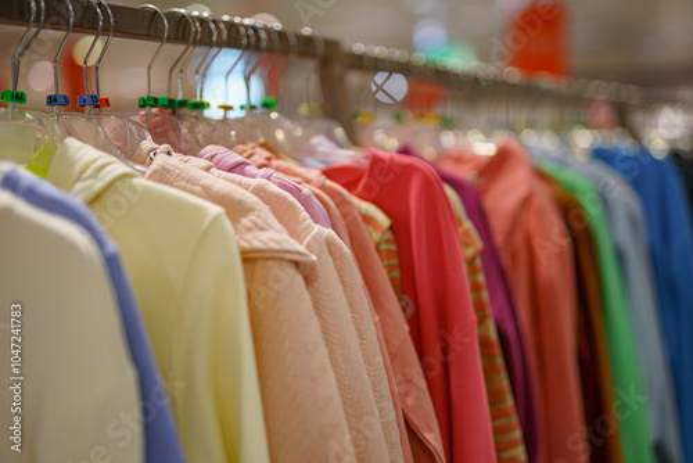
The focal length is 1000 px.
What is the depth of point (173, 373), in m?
0.72
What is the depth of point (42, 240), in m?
0.64
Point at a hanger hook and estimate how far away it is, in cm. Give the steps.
Pixel: (258, 53)
Edges: (247, 111), (254, 20)
Span in the image = sqrt((254 - 247)**2 + (111 - 20)**2) = 91 px
Real span ~ 9.0 cm
Distance = focal length * real span / span in the image = 1000 * 9.0 / 91 = 98.9 cm
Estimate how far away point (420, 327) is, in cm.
91.3
